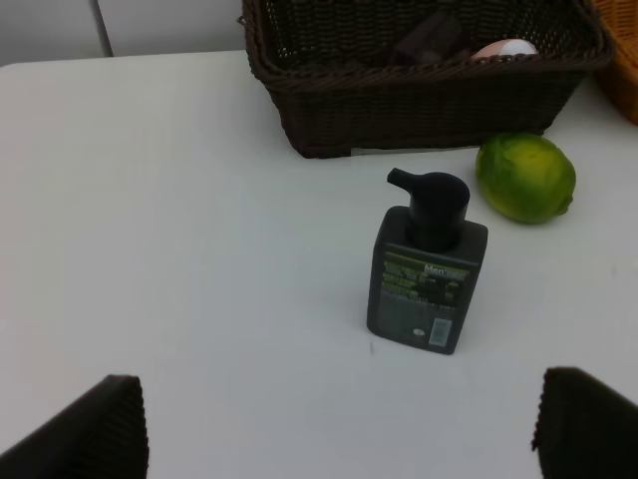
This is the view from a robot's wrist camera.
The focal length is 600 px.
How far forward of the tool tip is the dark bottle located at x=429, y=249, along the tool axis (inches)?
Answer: approx. 8.4 in
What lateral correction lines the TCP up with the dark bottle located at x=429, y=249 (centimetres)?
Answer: 5.7 cm to the right
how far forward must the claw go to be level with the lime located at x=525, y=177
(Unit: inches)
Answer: approx. 13.4 in
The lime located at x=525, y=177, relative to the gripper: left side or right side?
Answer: right
